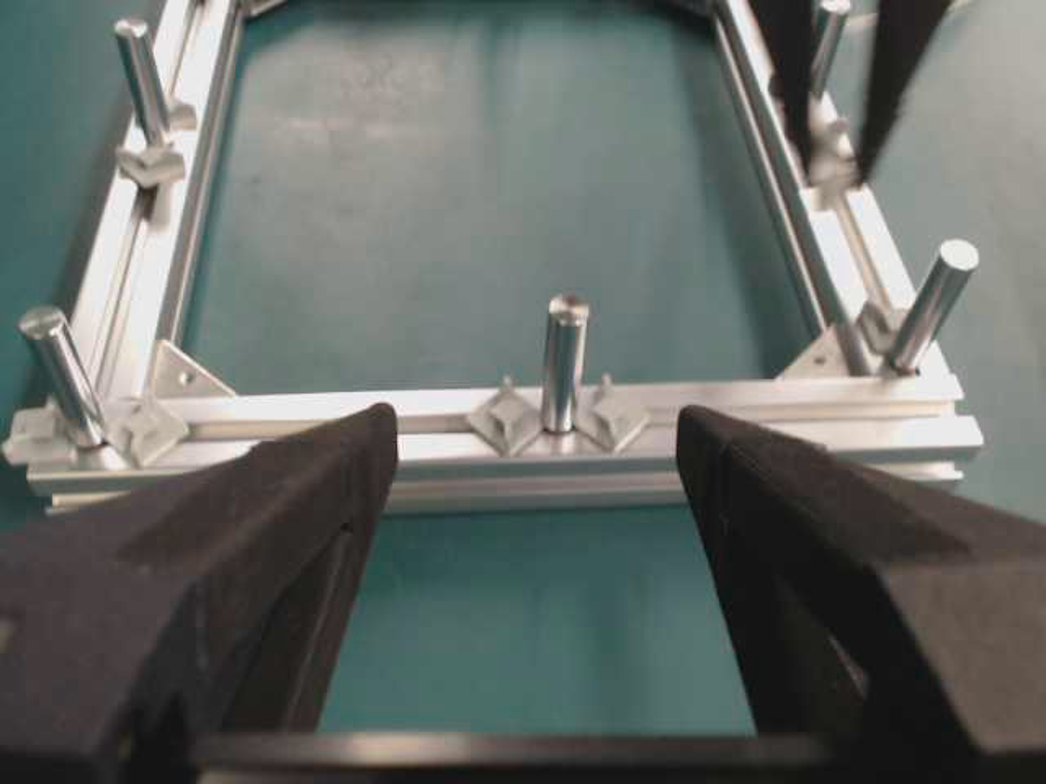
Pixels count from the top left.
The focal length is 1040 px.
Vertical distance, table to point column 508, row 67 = 0 millimeters
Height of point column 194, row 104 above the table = 28 millimeters
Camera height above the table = 293 millimeters
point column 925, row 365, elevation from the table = 31 millimeters
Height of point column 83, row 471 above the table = 33 millimeters
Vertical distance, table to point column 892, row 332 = 33 millimeters
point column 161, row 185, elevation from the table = 28 millimeters
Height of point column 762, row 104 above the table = 23 millimeters
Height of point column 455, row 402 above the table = 31 millimeters
